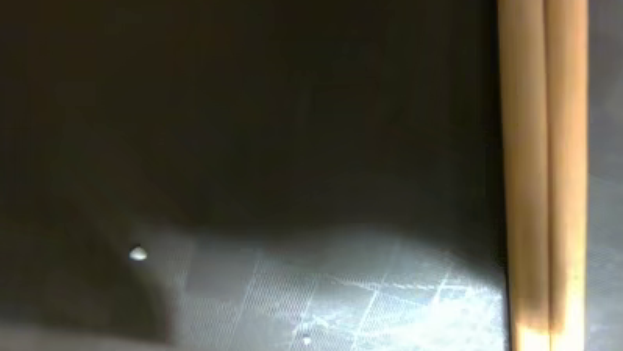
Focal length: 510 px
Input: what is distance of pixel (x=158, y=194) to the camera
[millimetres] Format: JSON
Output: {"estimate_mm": 98}
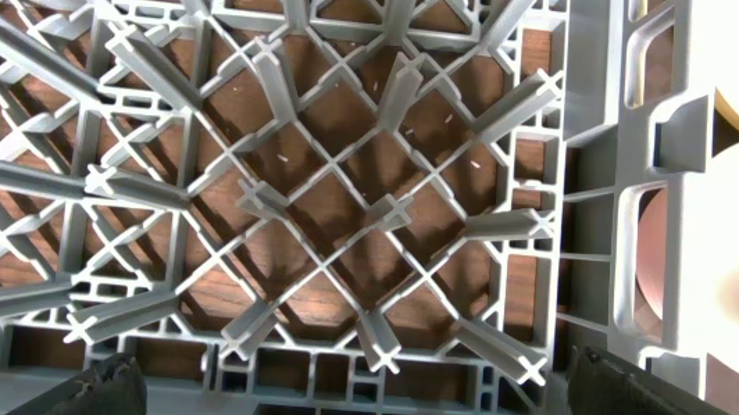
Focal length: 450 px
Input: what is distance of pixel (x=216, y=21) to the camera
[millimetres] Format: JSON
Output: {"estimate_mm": 246}
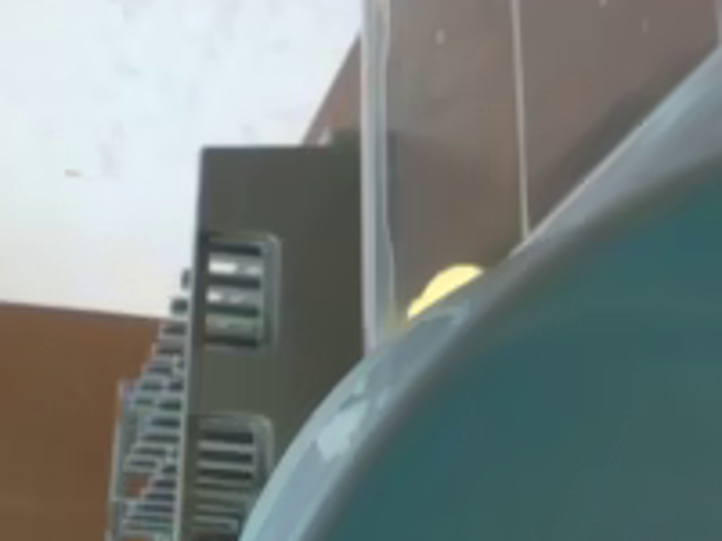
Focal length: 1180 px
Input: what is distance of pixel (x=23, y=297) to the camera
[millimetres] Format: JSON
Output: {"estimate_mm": 1194}
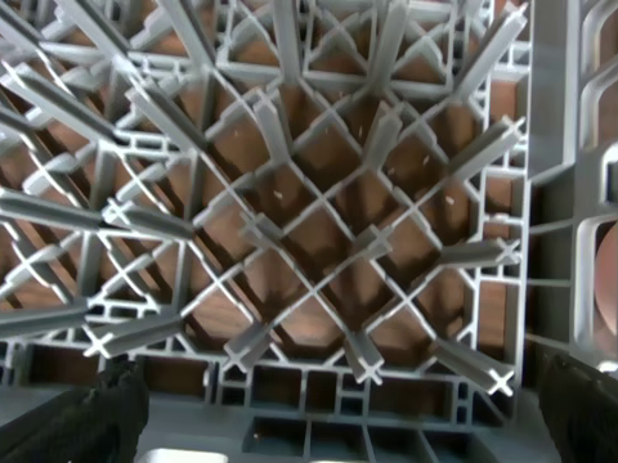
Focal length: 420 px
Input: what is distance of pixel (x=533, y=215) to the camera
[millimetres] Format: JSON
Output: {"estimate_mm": 255}
